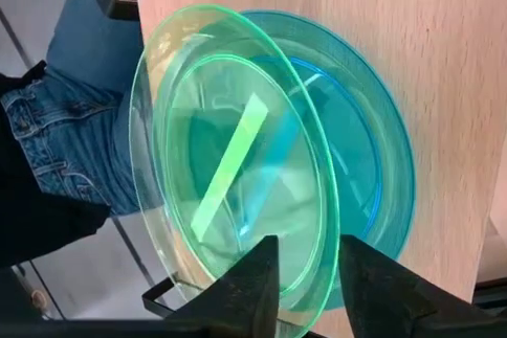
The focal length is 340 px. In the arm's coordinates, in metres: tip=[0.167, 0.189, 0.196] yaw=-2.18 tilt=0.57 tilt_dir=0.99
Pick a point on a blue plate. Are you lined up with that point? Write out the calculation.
Blue plate: pixel (372, 177)
Going straight down, the gripper lands at: (369, 193)
Offset right in the picture ~ -0.001 m
Offset up in the picture ~ 0.007 m
Picture right, in the arm's axes = (cos(yaw), sin(yaw)) = (cos(-2.18), sin(-2.18)) = (-0.572, -0.820)
Picture up, in the arm's axes = (-sin(yaw), cos(yaw)) = (0.820, -0.572)
Move = offset right * picture right + offset up * picture up = -0.001 * (-0.572, -0.820) + 0.007 * (0.820, -0.572) = (0.006, -0.003) m
Goal = tip + move = (0.167, 0.189) + (0.006, -0.003) = (0.173, 0.186) m
Length of the move = sqrt(0.006**2 + (-0.003)**2) = 0.007 m
Lined up (within 0.02 m)? 0.007 < 0.02, so yes
